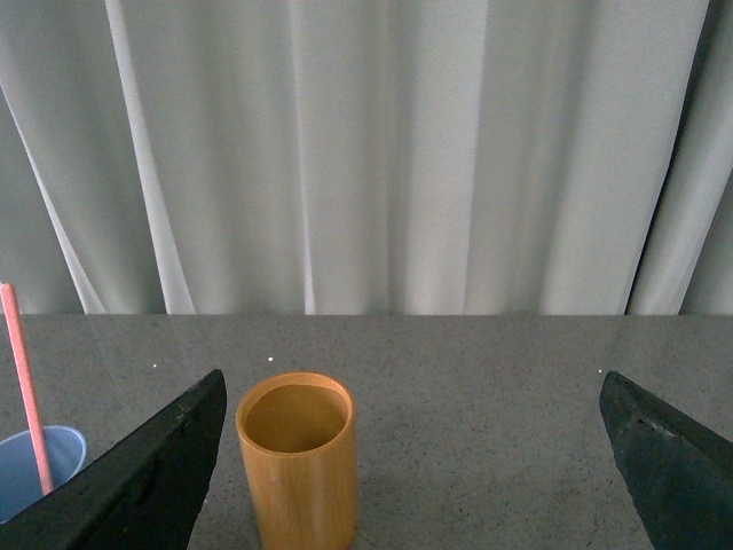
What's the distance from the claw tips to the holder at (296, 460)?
About 20.2 centimetres.
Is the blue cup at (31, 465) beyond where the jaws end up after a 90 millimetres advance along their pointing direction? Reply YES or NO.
YES.
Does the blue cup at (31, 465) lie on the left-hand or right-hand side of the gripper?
Left.
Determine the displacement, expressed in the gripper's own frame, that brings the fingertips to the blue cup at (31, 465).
Left by 25.4 centimetres, then down by 21.2 centimetres, then forward by 14.1 centimetres.
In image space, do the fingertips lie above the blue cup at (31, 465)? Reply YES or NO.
YES.
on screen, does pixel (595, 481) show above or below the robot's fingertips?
Below.
